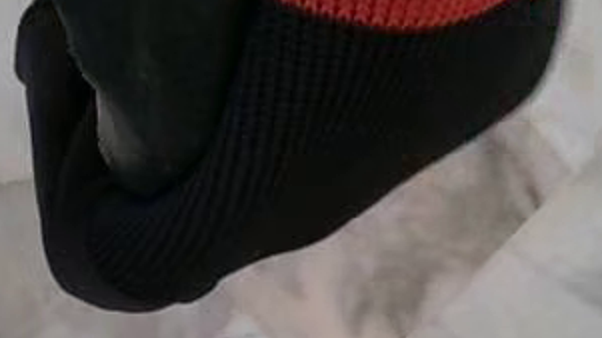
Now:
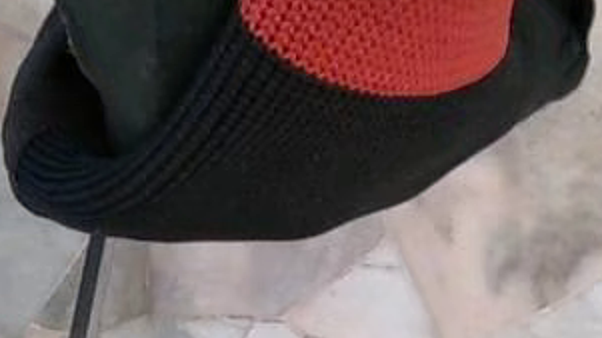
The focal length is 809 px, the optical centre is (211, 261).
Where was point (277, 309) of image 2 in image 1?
out of view
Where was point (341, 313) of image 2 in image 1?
out of view
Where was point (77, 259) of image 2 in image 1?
out of view
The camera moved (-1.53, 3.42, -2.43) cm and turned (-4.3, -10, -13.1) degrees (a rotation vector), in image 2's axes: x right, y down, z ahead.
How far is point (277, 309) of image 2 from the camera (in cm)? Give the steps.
Match in image 1: out of view, so can't triangulate
Estimated depth ≈ 95.3 cm
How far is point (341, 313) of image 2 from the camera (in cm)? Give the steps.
Match in image 1: out of view, so can't triangulate
Estimated depth ≈ 93.0 cm
